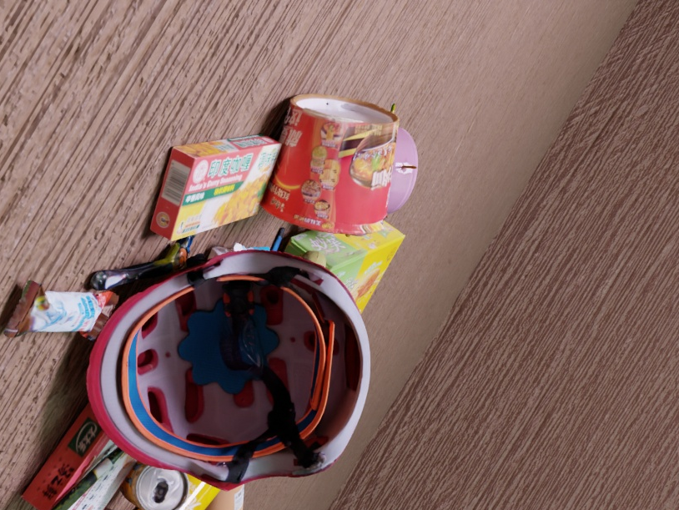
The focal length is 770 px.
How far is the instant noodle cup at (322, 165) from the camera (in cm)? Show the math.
Opposite edges: (341, 97), (318, 230)
Real size across the view: about 13.6 cm
Apparent size = sqrt((341 - 318)^2 + (230 - 97)^2) = 135 px
Distance = focal length * real size / apparent size = 770 * 13.6 / 135 = 77.6 cm
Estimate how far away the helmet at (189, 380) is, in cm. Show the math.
Opposite edges: (85, 375), (370, 375)
Real size across the view: about 26.1 cm
Apparent size = 370 - 85 = 285 px
Distance = focal length * real size / apparent size = 770 * 26.1 / 285 = 70.5 cm
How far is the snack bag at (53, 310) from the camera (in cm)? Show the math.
Opposite edges: (14, 308), (113, 311)
Real size across the view: about 7.6 cm
Apparent size = sqrt((113 - 14)^2 + (311 - 308)^2) = 99 px
Distance = focal length * real size / apparent size = 770 * 7.6 / 99 = 59.1 cm
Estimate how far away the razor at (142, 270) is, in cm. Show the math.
Opposite edges: (86, 287), (190, 248)
Real size across the view: about 9.7 cm
Apparent size = sqrt((190 - 86)^2 + (287 - 248)^2) = 111 px
Distance = focal length * real size / apparent size = 770 * 9.7 / 111 = 67.3 cm
